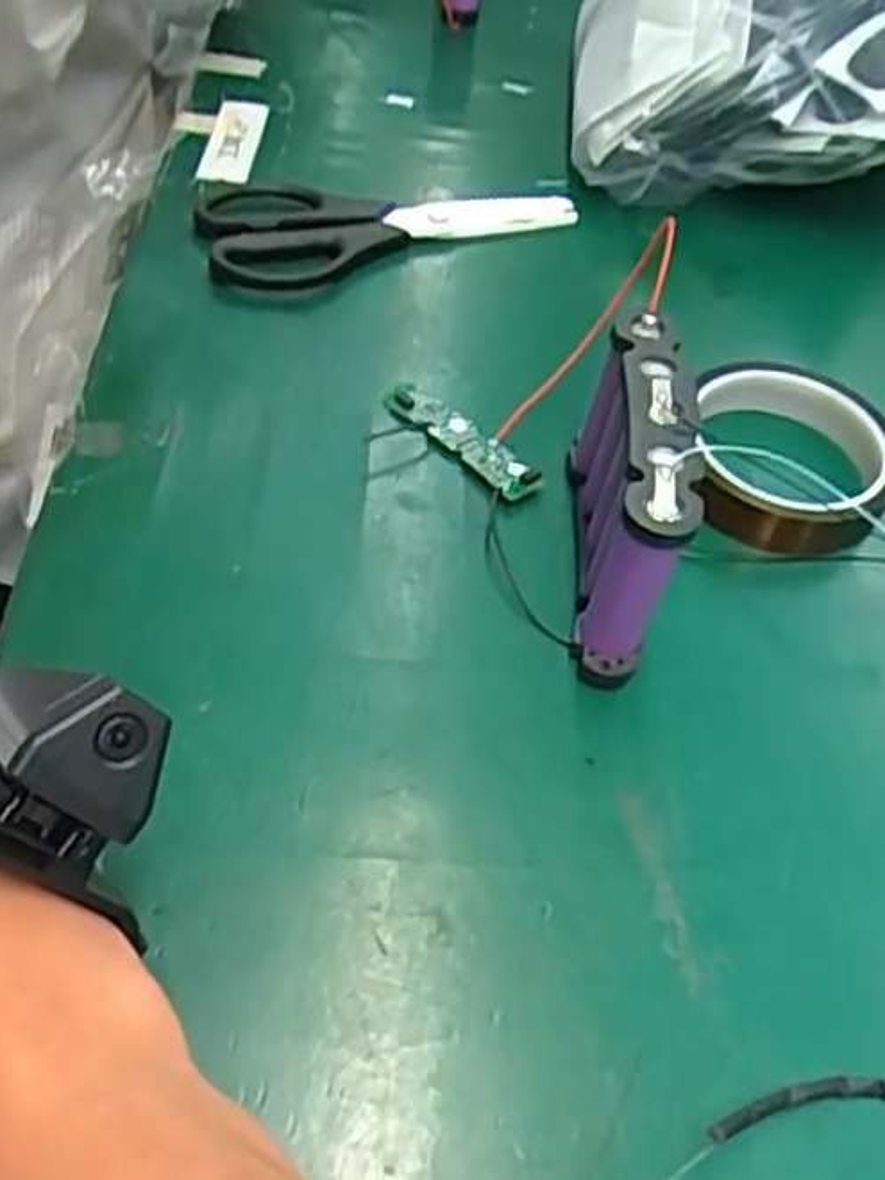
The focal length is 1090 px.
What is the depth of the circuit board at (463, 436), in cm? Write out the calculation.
Edges: (391, 390), (532, 495)
Physical size across the view ≈ 7.3 cm
Size in the image = √((532 − 391)² + (495 − 390)²) = 176 px
Distance from the camera = focal length × physical size ÷ size in the image = 1090 × 7.3 ÷ 176 = 45.2 cm
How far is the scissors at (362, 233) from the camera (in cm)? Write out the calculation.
Edges: (194, 223), (576, 223)
Physical size across the view ≈ 19.5 cm
Size in the image = 576 − 194 = 382 px
Distance from the camera = focal length × physical size ÷ size in the image = 1090 × 19.5 ÷ 382 = 55.6 cm
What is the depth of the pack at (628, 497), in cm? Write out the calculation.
Edges: (622, 313), (622, 685)
Physical size across the view ≈ 13.2 cm
Size in the image = 685 − 313 = 372 px
Distance from the camera = focal length × physical size ÷ size in the image = 1090 × 13.2 ÷ 372 = 38.7 cm
